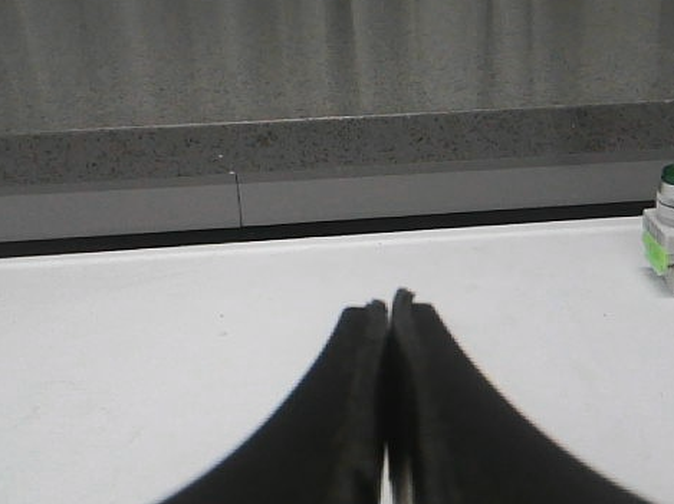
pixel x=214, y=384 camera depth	0.401 m.
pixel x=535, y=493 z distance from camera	0.067 m.
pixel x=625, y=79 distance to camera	0.541 m.
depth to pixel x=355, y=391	0.093 m.
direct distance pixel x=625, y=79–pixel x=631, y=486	0.341 m.
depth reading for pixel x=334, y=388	0.094 m.
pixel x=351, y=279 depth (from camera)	0.484 m.
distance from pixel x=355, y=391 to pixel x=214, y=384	0.320 m.
